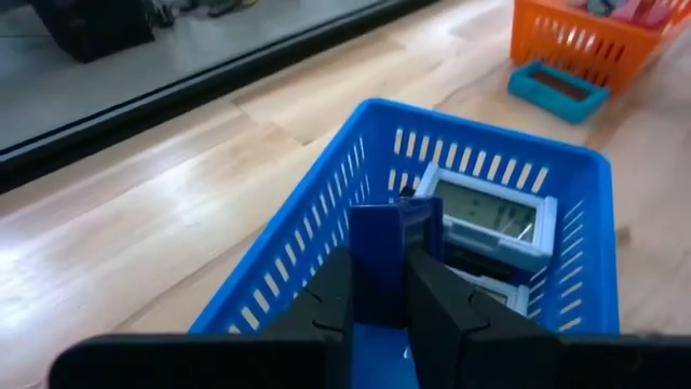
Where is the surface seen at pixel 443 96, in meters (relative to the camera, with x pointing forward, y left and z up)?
(0.282, -0.076, 0.081)

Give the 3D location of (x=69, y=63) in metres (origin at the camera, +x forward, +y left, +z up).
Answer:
(2.085, 1.682, 0.810)

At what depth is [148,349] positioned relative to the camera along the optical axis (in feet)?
0.114

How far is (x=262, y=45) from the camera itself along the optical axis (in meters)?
0.306

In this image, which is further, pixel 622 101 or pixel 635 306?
pixel 622 101

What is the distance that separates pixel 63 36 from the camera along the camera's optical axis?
1.996 m

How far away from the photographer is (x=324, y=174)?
14.9cm

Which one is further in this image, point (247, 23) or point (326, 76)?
point (247, 23)

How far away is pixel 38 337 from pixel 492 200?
0.728ft

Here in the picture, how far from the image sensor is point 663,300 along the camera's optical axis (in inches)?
6.46

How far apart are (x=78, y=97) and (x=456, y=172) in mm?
2279

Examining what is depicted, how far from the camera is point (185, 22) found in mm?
2437

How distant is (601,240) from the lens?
0.397 feet

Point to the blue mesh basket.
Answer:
(324, 216)

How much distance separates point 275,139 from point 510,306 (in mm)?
180

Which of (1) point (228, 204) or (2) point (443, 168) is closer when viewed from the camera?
(2) point (443, 168)

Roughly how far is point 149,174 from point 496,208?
0.213m

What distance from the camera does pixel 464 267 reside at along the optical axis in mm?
160
